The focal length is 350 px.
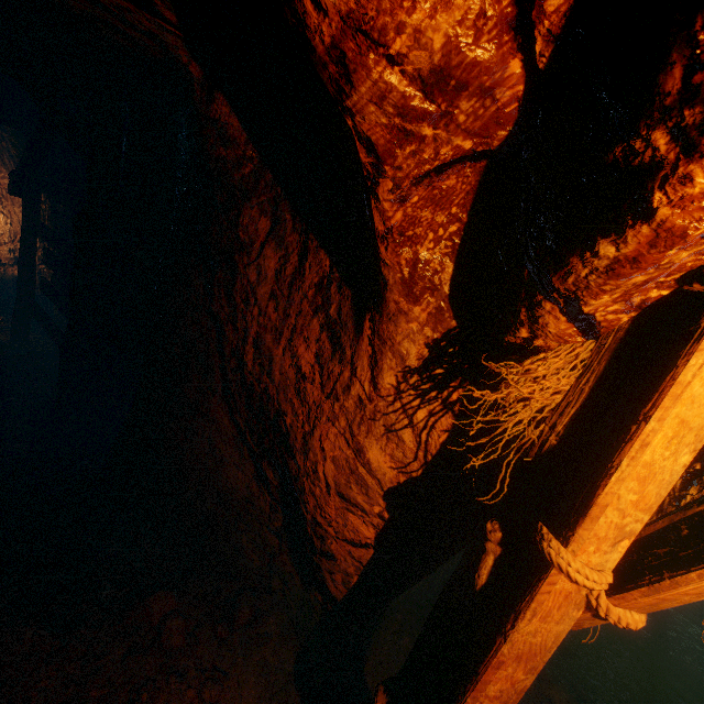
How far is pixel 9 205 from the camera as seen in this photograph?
7535 millimetres

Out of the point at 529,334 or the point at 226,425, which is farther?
the point at 226,425

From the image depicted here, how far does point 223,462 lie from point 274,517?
0.83 meters

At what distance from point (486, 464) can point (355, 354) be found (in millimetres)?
1062

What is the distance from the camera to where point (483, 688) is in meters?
1.43

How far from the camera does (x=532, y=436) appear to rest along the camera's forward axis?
4.89 ft

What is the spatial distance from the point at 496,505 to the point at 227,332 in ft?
9.11

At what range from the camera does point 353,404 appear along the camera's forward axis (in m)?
2.47

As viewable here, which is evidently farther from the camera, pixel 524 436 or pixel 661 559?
pixel 524 436

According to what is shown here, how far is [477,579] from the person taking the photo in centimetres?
158

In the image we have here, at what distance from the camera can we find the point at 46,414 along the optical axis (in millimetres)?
4902

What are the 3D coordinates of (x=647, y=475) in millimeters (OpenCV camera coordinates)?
(964, 404, 1148)

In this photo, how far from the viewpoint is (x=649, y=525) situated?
3.92 ft

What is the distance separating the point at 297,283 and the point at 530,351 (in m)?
1.87

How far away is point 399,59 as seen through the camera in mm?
1026

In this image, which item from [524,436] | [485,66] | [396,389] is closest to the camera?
[485,66]

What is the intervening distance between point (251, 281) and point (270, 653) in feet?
11.6

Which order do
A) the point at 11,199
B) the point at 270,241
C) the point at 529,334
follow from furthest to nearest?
1. the point at 11,199
2. the point at 270,241
3. the point at 529,334

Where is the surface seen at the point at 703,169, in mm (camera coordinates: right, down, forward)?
(801, -415, 802)

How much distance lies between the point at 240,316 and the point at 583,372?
2.75m

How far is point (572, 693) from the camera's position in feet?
13.1

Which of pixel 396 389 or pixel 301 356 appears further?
pixel 301 356

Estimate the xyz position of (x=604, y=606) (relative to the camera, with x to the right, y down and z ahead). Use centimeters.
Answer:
(89, 90, 125)
